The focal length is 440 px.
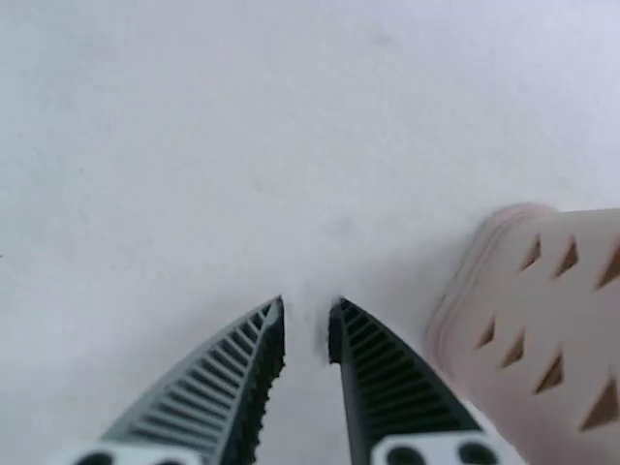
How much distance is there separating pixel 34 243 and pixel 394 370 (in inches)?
4.99

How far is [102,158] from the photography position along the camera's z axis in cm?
15.0

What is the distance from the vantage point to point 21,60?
0.148 metres

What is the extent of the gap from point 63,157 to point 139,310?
5.8 cm

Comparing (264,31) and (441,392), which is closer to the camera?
(441,392)

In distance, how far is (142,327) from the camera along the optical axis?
151mm

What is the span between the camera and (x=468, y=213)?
156mm

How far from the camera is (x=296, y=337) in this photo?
154 millimetres

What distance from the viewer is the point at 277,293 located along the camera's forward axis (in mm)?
153

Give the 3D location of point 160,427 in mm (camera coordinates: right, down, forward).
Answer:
(-28, 36, 82)

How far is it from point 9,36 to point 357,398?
0.531 ft

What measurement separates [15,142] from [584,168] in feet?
0.650

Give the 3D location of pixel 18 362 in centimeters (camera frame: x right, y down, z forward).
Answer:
(-10.0, 4.4, 15.0)

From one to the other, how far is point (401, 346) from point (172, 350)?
8.4 centimetres

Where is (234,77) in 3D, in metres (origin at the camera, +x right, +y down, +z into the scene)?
(-0.026, -0.054, 0.151)

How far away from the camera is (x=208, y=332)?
0.152m

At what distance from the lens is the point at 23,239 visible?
5.87 inches

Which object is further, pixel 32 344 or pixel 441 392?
pixel 32 344

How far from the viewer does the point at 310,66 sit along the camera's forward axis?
0.500ft

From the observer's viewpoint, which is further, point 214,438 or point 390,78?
point 390,78

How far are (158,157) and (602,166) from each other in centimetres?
15.7
